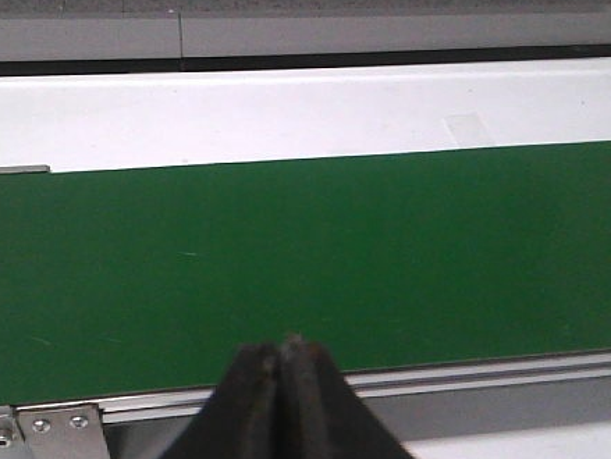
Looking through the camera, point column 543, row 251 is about 36.9 centimetres away.
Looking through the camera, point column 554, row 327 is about 33.3 centimetres away.
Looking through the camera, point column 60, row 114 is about 53.4 centimetres away.
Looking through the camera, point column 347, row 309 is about 33.3 centimetres away.
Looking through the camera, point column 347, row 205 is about 38.5 centimetres away.
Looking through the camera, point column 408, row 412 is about 37.5 centimetres away.
